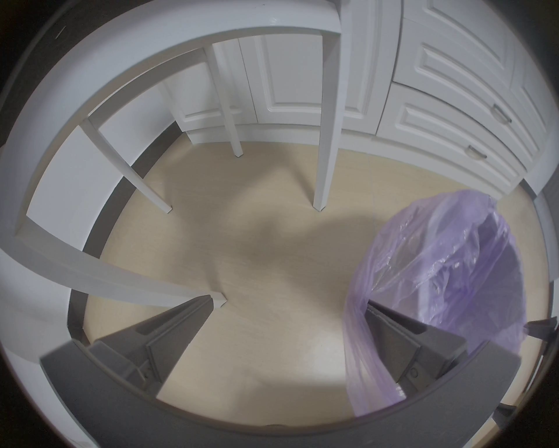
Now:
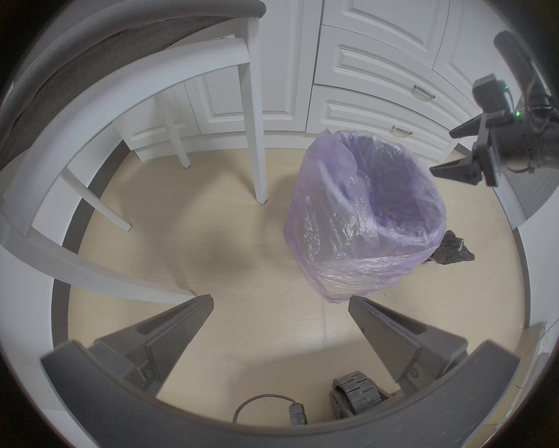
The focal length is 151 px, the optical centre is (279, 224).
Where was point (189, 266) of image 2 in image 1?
[225, 265]
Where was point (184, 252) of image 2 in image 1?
[223, 248]
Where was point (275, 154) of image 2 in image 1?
[338, 155]
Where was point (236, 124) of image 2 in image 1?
[298, 116]
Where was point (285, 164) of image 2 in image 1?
[348, 168]
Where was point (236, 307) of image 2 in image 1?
[268, 323]
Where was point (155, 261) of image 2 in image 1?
[191, 251]
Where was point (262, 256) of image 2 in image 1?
[309, 272]
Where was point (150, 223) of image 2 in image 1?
[192, 209]
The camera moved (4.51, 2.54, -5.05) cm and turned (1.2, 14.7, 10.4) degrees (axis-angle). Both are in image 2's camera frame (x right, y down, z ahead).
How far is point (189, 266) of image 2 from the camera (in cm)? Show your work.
Match in image 1: (225, 265)
Lens distortion: too large to triangulate
Depth ≈ 35.2 cm
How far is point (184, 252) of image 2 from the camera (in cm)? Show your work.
Match in image 1: (223, 248)
Lens distortion: too large to triangulate
Depth ≈ 37.0 cm
